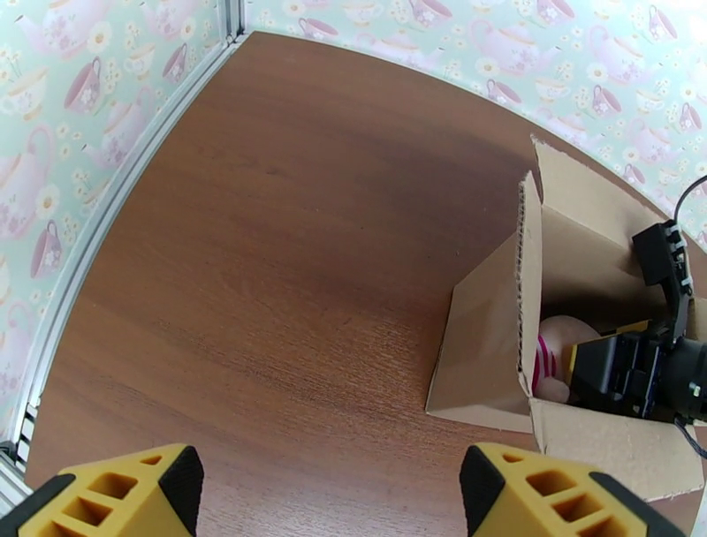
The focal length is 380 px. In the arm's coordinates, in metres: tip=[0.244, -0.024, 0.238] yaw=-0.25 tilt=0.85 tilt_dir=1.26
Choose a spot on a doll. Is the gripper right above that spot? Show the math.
Doll: at (557, 340)
Spot straight below the gripper: (316, 430)
Offset right in the picture ≈ 0.193 m
Offset up in the picture ≈ 0.061 m
Picture right, in the arm's axes = (cos(yaw), sin(yaw)) = (cos(-0.25), sin(-0.25)) = (0.969, -0.247)
Picture up, in the arm's axes = (-sin(yaw), cos(yaw)) = (0.247, 0.969)
Move = offset right × picture right + offset up × picture up = 0.193 × (0.969, -0.247) + 0.061 × (0.247, 0.969) = (0.202, 0.011) m
Target = tip + move = (0.244, -0.024) + (0.202, 0.011) = (0.446, -0.013) m
Distance to move = √(0.202² + 0.011²) = 0.202 m
Lined up (within 0.02 m)? 0.202 ≥ 0.02, so no
